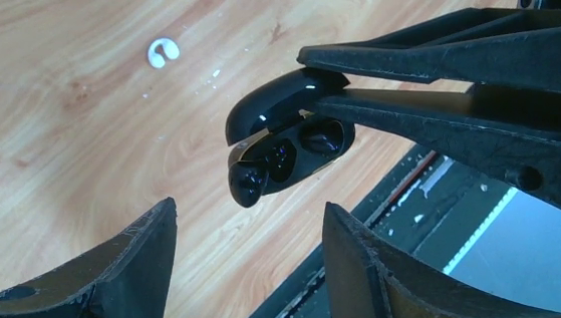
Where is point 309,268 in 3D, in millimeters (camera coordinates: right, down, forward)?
(31, 120, 480)

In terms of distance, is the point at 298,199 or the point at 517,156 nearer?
the point at 517,156

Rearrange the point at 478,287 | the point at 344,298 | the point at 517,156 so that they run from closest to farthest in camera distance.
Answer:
the point at 344,298
the point at 517,156
the point at 478,287

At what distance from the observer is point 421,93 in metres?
0.173

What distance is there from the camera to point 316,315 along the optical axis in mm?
484

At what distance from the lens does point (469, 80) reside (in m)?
0.136

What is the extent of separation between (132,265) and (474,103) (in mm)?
130

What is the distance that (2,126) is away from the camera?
334 millimetres

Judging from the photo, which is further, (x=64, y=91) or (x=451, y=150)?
(x=64, y=91)

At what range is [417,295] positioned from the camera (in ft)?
0.254

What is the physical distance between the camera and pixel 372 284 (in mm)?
89

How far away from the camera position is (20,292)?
0.071 metres

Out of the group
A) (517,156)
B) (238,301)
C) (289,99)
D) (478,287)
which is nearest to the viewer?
(517,156)

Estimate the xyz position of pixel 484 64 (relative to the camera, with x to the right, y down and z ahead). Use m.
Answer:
(0.060, -0.028, 0.133)

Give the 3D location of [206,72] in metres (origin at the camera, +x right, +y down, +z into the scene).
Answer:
(-0.071, -0.081, 0.405)

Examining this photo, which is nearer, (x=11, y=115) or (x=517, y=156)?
(x=517, y=156)

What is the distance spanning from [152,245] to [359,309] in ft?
0.168

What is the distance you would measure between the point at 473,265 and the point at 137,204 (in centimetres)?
43.9

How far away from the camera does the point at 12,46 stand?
13.07 inches

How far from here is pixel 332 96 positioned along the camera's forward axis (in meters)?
0.160

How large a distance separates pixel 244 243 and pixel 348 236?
0.337 metres

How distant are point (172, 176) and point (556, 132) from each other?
32.6 cm

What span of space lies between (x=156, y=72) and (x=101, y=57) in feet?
0.156
